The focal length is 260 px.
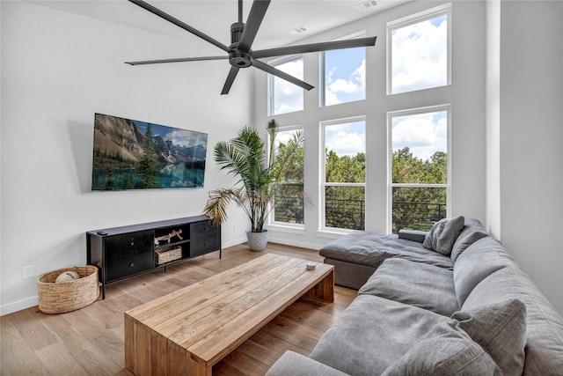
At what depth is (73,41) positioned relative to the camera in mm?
2934

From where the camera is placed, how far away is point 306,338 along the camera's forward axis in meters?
2.11

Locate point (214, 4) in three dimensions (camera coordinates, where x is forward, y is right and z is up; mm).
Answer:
(3227, -841, 2287)

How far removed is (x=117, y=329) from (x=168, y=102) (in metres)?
3.02

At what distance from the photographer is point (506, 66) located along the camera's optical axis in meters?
2.46

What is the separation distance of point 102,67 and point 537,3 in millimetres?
4567

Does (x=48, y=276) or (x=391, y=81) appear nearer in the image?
(x=48, y=276)

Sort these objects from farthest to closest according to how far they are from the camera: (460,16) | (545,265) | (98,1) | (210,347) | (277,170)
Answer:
(277,170), (460,16), (98,1), (545,265), (210,347)

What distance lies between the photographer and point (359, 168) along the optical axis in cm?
434

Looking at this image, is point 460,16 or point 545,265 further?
point 460,16

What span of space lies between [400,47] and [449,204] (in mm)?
2469

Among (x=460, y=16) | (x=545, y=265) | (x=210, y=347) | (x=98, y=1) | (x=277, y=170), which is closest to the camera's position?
(x=210, y=347)

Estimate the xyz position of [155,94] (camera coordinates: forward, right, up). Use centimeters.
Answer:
(372, -182, 134)

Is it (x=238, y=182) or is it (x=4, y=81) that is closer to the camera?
(x=4, y=81)

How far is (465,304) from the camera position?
4.73ft

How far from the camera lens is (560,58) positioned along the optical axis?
2227 millimetres

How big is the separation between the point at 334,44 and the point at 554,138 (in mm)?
2091

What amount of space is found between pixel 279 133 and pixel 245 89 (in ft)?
3.68

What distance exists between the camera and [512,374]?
0.82 m

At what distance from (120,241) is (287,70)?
13.6 ft

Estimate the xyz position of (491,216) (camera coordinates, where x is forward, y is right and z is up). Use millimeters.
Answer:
(2938, 2387, -320)

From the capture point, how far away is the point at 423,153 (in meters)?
3.80

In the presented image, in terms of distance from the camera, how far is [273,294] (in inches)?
78.7
